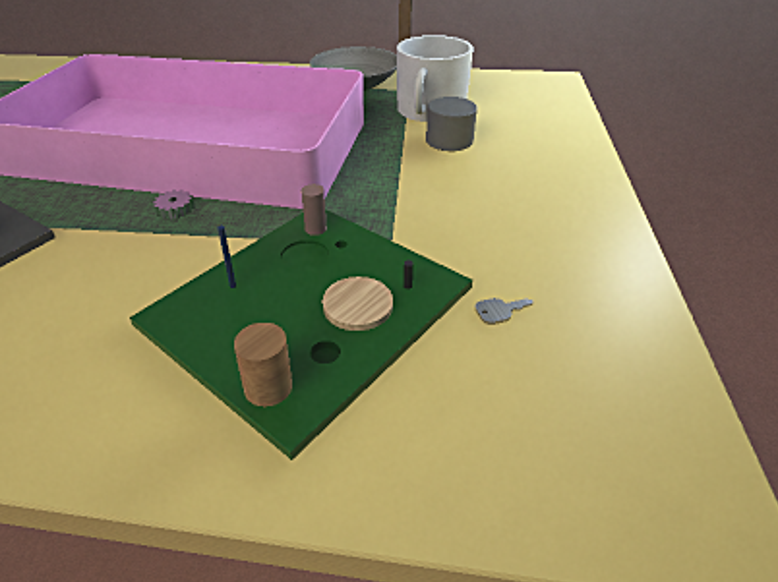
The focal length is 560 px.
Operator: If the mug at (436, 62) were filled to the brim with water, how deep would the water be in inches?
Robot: 2.9 in
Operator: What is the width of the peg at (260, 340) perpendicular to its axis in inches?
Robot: 1.3 in
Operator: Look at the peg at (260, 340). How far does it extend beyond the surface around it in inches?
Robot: 1.7 in
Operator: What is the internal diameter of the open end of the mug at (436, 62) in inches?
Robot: 3.4 in
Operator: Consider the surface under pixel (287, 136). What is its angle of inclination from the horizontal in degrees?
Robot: 0°
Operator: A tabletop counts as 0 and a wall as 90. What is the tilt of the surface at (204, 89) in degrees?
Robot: 90°
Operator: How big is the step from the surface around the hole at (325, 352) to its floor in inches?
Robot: 0.3 in
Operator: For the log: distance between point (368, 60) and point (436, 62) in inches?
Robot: 8.6 in
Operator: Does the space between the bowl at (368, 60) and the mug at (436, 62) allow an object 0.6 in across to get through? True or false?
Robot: True
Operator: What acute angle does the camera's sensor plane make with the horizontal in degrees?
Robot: 48°
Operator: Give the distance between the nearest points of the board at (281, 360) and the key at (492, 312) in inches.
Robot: 0.6 in
